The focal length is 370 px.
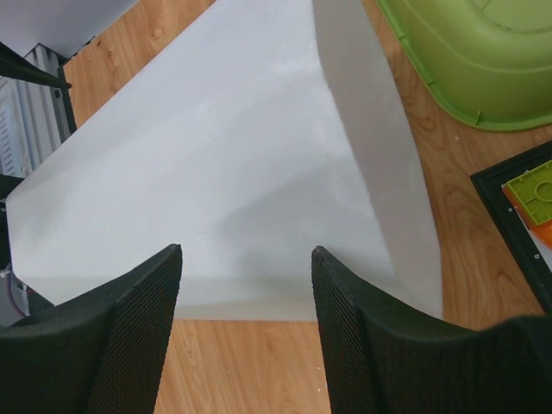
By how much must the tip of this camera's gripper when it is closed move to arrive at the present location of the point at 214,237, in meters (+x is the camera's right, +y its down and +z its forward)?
(-0.018, -0.004, 0.029)

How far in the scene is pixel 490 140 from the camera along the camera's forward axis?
29.8cm

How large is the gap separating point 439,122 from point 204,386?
332mm

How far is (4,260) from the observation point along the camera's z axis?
1.283 feet

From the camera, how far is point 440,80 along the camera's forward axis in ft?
0.993

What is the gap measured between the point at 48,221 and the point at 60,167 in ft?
0.124

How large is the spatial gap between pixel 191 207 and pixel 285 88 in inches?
2.88

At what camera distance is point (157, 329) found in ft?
0.371

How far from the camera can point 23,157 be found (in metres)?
0.535

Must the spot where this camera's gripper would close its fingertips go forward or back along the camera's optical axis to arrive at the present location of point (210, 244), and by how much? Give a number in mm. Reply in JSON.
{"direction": "forward", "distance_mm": 31}

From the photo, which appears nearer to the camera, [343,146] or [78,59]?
[343,146]

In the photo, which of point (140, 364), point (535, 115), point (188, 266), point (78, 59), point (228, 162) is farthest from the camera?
point (78, 59)

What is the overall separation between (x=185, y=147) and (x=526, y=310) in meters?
0.267

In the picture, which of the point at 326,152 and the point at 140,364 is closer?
the point at 140,364

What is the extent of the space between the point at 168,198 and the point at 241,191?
44 mm

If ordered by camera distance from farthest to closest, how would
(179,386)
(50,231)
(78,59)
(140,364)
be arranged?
(78,59) → (179,386) → (50,231) → (140,364)

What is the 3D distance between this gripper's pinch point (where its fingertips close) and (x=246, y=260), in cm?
2.7

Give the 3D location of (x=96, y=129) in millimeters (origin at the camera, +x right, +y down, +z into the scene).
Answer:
(-111, -47, 223)

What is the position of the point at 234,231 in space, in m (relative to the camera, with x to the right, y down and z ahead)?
(-0.020, 0.011, 0.172)

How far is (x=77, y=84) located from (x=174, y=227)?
43.7cm

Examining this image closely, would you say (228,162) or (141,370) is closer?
(141,370)

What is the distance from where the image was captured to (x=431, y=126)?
31.7cm

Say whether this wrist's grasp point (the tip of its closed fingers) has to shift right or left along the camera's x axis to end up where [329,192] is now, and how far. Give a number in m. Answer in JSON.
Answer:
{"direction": "right", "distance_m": 0.033}

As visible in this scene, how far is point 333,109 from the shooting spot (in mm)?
140

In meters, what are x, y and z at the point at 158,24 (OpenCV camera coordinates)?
(-0.149, -0.231, 0.460)

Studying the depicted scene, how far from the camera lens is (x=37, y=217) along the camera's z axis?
10.10 inches

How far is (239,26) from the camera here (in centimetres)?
16.4
